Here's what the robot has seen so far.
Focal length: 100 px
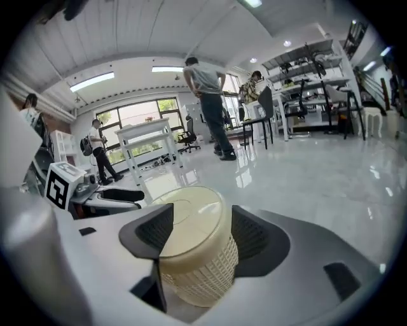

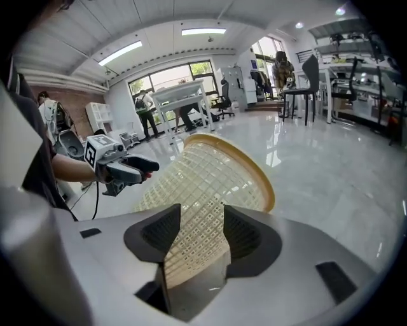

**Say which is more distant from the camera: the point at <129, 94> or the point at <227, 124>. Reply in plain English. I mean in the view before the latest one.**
The point at <227, 124> is further.

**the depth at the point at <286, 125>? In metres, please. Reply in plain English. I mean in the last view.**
Estimated at 0.92 m.

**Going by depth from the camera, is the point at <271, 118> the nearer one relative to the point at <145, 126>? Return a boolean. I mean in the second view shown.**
True

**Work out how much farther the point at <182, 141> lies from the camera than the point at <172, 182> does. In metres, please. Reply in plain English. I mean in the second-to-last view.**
1.95 m behind.

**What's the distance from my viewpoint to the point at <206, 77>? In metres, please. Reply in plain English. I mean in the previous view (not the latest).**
Estimated at 0.96 m.

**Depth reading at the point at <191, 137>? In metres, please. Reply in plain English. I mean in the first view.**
The point at <191, 137> sits about 2.95 m away.

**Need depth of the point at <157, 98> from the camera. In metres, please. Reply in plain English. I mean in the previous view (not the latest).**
Estimated at 3.69 m.

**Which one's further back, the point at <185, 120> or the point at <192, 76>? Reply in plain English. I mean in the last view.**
My answer is the point at <192, 76>.

